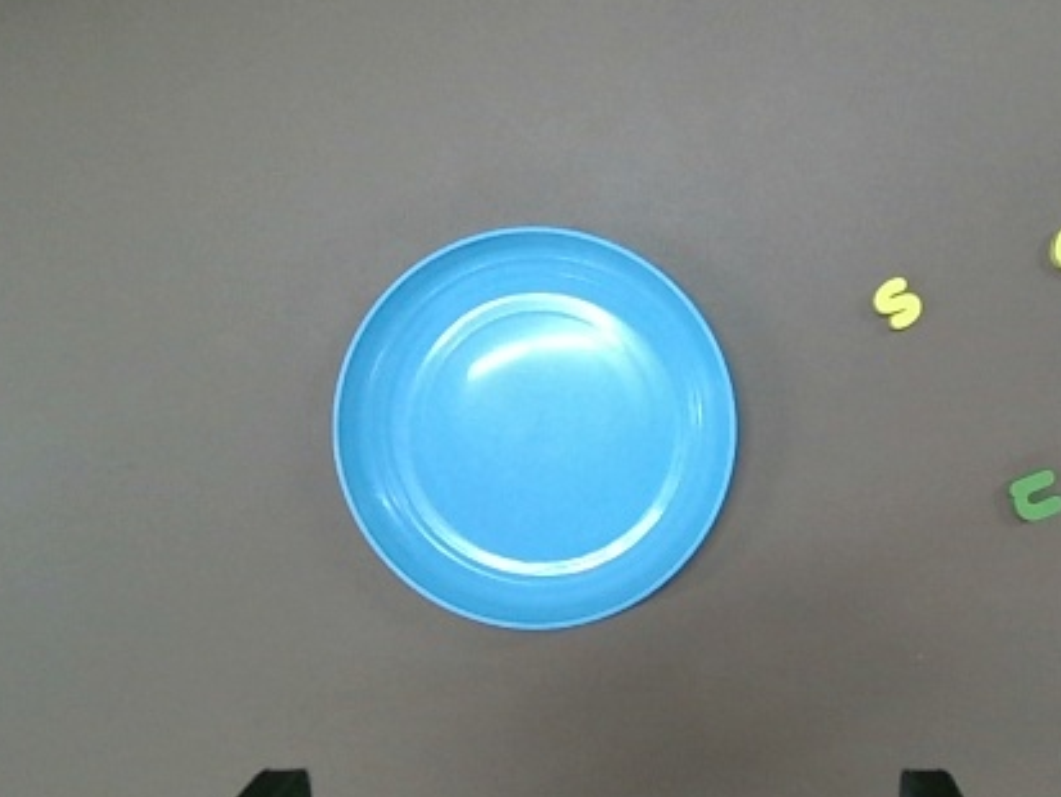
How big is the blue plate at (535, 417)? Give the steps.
True span ≈ 19.7 cm
Opposite edges: (335, 429), (736, 429)
Span in the image = 736 - 335 = 401 px
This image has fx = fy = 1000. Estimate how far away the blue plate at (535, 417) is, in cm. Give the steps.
Depth = focal length × true span / span in the image = 1000 × 19.7 / 401 = 49.1 cm
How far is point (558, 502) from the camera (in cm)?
50.9
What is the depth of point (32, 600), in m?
0.518
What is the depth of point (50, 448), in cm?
51.5
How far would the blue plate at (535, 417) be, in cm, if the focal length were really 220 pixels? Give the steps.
Depth = focal length × true span / span in the image = 220 × 19.7 / 401 = 10.8 cm
